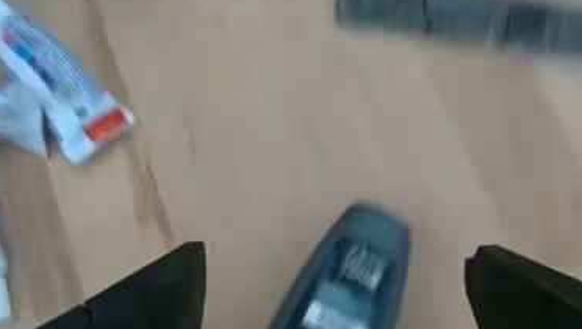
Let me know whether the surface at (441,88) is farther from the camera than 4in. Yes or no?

yes

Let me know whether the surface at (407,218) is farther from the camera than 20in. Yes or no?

no

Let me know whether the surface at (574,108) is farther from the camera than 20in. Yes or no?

no

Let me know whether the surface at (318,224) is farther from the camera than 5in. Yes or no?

yes

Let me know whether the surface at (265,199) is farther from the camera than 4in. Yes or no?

yes

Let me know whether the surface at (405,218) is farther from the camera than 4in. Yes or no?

yes

